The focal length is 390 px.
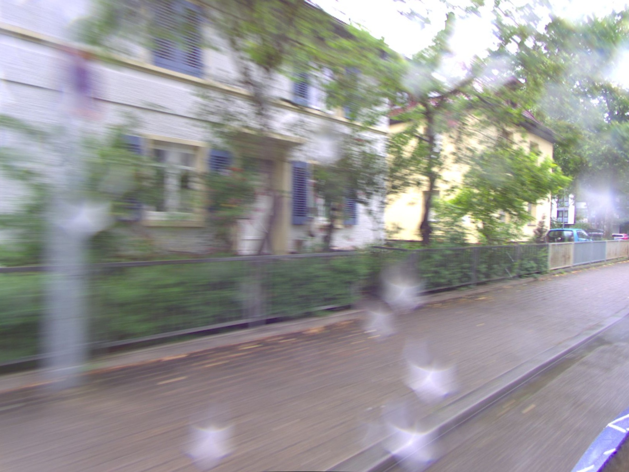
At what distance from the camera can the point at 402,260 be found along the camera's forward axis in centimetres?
751

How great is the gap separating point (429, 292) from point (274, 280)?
4.09 m

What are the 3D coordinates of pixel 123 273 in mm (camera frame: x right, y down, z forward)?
(-2102, 396, 4266)

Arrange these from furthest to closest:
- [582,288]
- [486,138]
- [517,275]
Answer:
[486,138] → [517,275] → [582,288]

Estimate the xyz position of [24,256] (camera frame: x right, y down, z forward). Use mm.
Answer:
(-4557, 313, 6043)

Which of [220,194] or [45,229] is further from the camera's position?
[220,194]

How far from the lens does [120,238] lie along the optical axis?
6881 mm

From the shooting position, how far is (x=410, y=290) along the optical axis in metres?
7.58

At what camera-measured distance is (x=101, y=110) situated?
135 inches

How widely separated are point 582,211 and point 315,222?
6752 cm

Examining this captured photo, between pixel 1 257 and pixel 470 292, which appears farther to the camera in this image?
pixel 470 292

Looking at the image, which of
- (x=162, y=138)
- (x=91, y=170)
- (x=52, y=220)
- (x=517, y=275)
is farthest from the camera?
(x=517, y=275)

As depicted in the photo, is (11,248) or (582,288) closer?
(11,248)

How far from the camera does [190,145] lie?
8.34 metres

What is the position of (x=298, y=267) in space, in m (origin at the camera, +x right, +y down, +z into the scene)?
(-0.22, 0.42, 5.46)

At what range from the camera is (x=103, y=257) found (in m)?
6.67

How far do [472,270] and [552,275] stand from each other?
473 cm

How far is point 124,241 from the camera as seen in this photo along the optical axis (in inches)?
292

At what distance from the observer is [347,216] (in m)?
9.89

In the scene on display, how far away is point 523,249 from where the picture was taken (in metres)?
10.6

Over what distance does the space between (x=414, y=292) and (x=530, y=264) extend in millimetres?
5295

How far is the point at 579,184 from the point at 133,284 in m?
37.4

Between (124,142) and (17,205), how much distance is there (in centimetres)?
204
